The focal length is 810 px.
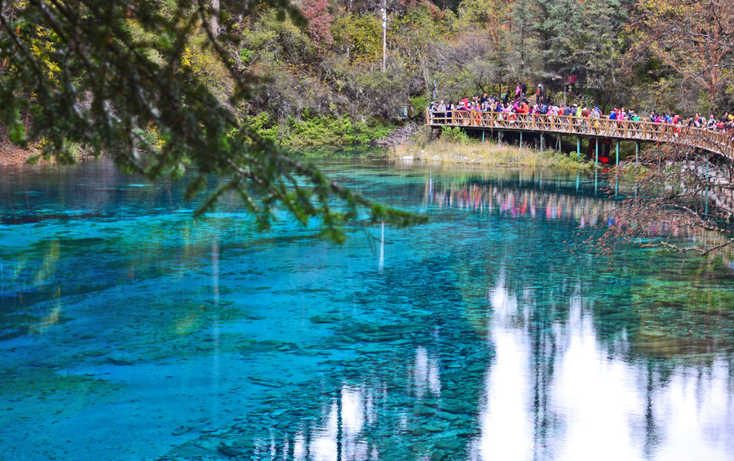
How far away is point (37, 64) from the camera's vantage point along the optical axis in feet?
18.9

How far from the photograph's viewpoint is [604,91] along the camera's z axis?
4475 cm

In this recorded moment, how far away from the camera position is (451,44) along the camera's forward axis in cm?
5175

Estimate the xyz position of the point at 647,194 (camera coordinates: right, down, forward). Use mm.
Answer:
(9216, -1177, 26453)

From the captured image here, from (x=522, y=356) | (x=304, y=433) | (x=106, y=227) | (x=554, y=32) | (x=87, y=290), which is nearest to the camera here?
(x=304, y=433)

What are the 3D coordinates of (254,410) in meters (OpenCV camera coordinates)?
(-1.29, 2.05, 9.22)

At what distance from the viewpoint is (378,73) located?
50.7 m

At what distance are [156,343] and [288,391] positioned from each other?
261 centimetres

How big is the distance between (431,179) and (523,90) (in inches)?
676

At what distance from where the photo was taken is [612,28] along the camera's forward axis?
137ft

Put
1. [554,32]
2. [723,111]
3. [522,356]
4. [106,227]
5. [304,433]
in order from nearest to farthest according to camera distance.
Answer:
[304,433], [522,356], [106,227], [723,111], [554,32]

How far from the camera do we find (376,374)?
10.3 metres

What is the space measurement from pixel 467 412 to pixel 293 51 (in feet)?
149

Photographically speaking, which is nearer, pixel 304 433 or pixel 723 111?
pixel 304 433

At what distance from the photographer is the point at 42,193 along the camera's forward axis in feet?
86.3

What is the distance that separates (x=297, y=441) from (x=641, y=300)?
298 inches

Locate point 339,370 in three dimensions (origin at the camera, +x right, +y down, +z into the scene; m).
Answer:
(-0.35, 1.81, 10.45)

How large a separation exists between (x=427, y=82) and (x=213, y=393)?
4312 centimetres

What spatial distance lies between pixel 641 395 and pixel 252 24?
45.0 meters

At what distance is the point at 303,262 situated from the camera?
54.7 feet

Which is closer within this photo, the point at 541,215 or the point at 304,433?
the point at 304,433

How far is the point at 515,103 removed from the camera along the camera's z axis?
4062cm

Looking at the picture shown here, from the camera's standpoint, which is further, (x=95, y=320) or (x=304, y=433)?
(x=95, y=320)
